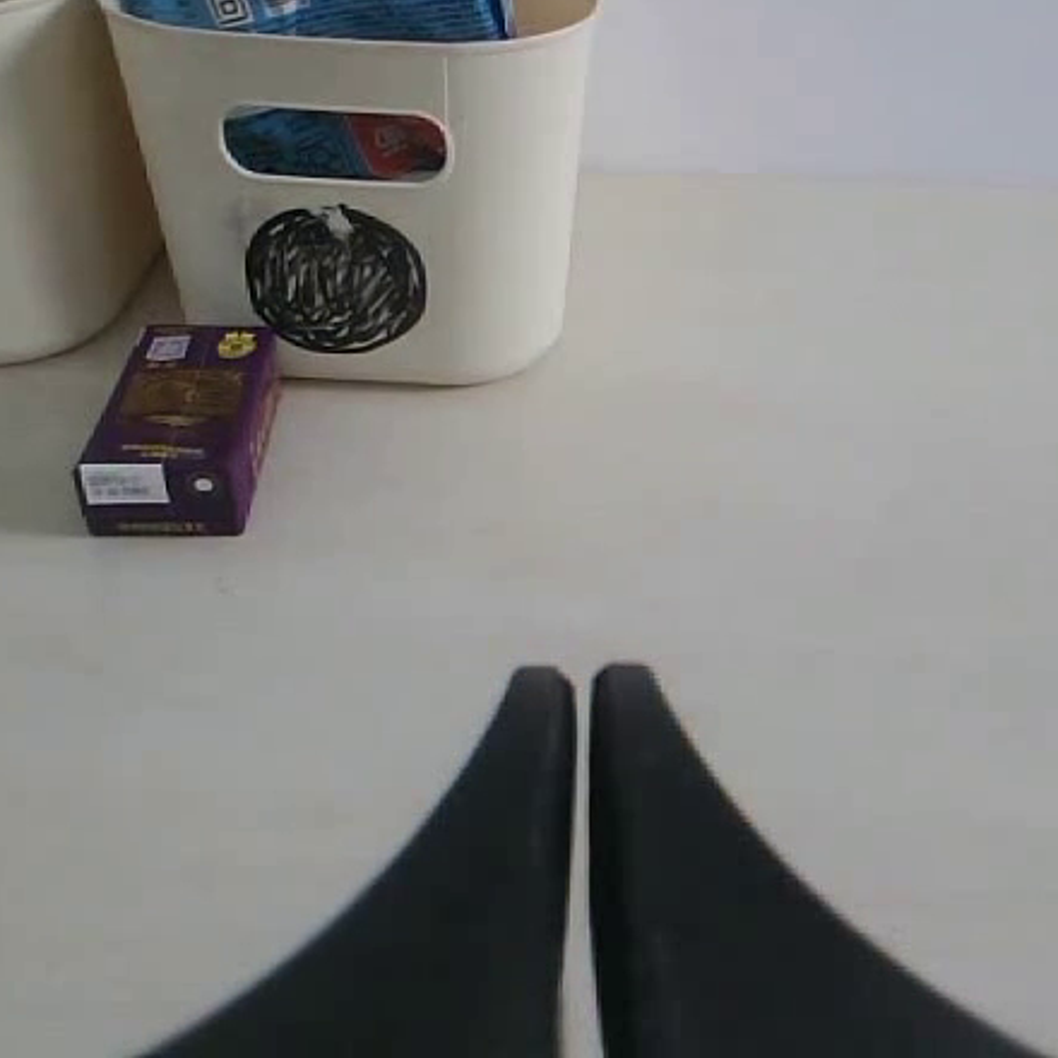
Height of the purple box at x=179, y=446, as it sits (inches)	1.2
